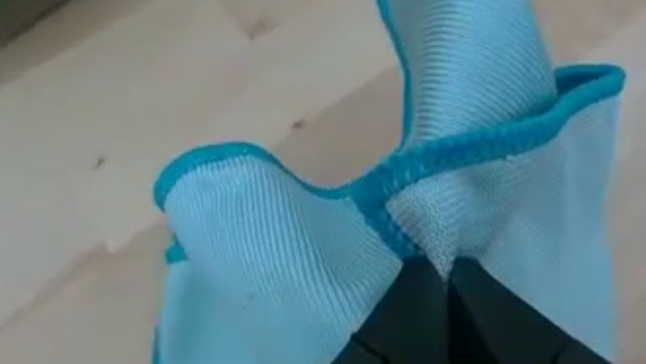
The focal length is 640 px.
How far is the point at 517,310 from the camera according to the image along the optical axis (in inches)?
3.20

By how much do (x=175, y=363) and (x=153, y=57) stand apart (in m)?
0.133

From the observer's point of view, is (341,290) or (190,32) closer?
(341,290)

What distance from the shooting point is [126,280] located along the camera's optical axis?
0.847 ft

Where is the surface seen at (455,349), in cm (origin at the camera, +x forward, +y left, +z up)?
(8.7, -1.9, -2.3)

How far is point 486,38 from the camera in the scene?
0.116 m

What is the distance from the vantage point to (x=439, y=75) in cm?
11.4

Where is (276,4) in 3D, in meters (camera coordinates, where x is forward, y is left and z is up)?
(0.292, 0.020, 0.081)

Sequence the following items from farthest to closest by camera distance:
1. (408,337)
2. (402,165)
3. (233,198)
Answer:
(233,198) → (402,165) → (408,337)

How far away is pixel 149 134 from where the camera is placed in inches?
10.92

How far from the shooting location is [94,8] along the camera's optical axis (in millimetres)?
299

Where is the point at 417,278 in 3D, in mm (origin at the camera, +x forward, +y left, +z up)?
(95, -14, -15)

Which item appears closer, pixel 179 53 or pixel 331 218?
pixel 331 218

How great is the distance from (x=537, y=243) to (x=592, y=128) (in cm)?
2.4

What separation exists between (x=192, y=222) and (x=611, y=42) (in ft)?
0.740

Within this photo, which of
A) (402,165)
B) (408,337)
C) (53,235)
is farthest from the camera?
(53,235)

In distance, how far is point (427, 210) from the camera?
0.100m

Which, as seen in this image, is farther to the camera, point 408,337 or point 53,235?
point 53,235

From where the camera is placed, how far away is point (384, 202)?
0.104 meters

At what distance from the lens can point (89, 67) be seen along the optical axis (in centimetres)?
28.9

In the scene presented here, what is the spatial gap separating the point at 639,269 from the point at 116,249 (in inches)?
8.26

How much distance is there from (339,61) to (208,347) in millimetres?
132

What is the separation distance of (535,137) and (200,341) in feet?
0.542
